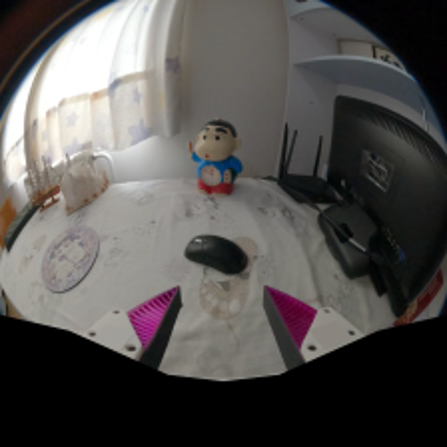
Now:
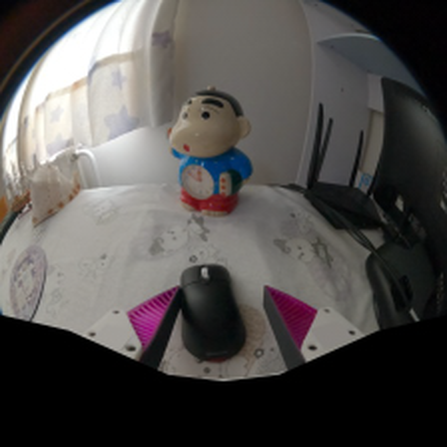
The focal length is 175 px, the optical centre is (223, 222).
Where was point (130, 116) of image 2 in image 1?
[146, 127]
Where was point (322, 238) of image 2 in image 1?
[288, 207]
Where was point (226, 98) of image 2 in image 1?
[228, 127]
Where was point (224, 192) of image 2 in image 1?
[227, 181]
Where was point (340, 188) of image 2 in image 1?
[306, 178]
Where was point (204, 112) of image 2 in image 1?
[216, 136]
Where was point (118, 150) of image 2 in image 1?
[134, 153]
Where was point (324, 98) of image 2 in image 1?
[295, 111]
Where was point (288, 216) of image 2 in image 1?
[266, 195]
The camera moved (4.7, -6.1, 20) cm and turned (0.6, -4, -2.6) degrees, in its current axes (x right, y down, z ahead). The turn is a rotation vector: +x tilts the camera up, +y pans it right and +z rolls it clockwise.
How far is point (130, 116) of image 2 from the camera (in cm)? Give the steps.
Same point in image 1: (146, 127)
Lens distortion: too large to triangulate
Estimated depth ≈ 45.2 cm
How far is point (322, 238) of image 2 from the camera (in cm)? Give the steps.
Same point in image 1: (288, 207)
Lens distortion: too large to triangulate
Estimated depth ≈ 28.9 cm
